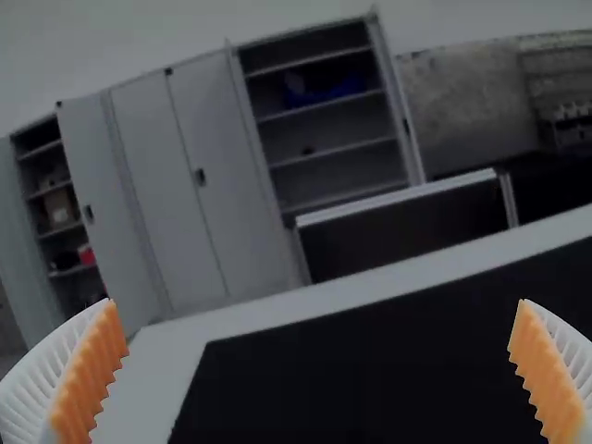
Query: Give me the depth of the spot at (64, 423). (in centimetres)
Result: approx. 8 centimeters
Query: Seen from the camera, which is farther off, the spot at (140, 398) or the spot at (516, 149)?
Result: the spot at (516, 149)
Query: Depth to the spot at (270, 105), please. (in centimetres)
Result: approx. 385 centimeters
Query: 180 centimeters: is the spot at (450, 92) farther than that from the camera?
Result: yep
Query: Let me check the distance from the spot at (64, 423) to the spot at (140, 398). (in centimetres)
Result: approx. 75 centimeters
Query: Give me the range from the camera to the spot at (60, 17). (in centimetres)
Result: approx. 347 centimeters
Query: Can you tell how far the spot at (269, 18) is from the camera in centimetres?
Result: approx. 365 centimeters
